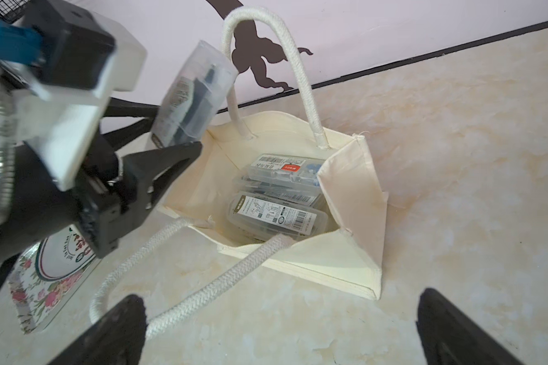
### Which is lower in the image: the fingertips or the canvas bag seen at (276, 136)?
the fingertips

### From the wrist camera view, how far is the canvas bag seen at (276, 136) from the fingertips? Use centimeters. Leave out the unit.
27.0

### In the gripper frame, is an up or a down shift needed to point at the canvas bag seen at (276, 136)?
down

